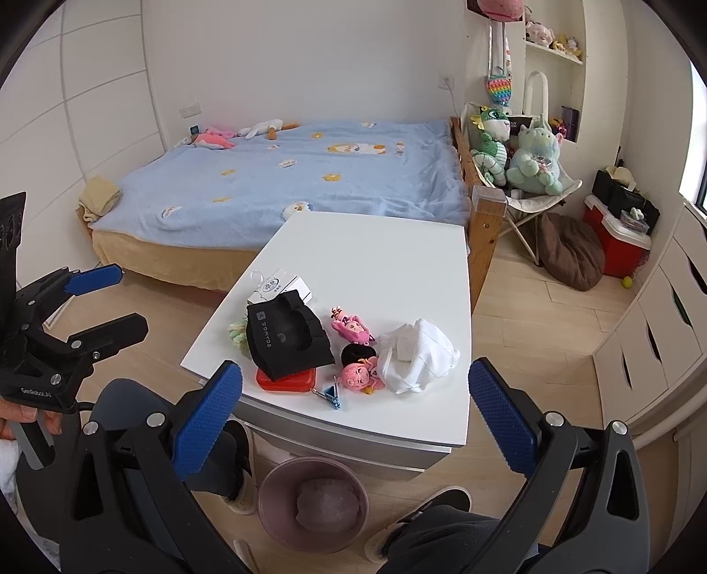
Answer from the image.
As for the white table at pixel column 389, row 256 and the brown cushion at pixel column 570, row 252, the farther away is the brown cushion.
The distance between the lens and the mauve waste bin at pixel column 314, row 504 is 0.488 metres.
The red lid at pixel column 287, row 380 appears at a camera distance of 0.259 metres.
